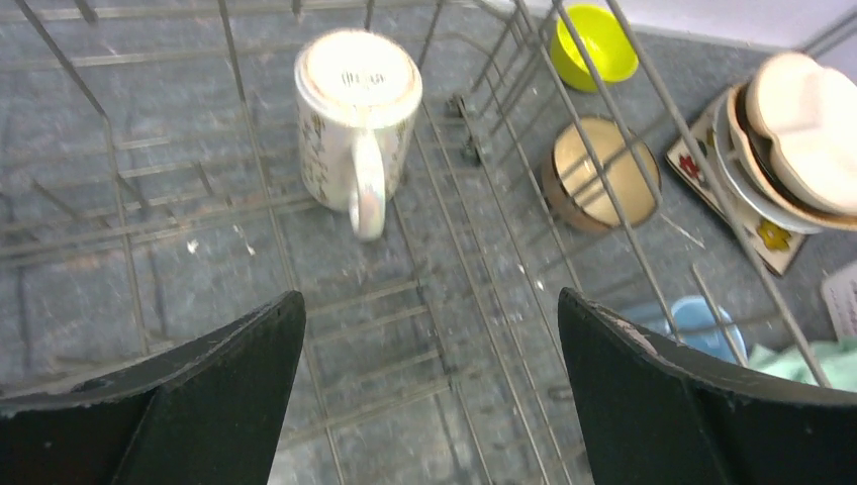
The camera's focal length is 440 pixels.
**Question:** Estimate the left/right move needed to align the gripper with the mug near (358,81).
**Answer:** Left 48 mm.

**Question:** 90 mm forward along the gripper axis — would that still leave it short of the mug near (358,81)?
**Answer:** Yes.

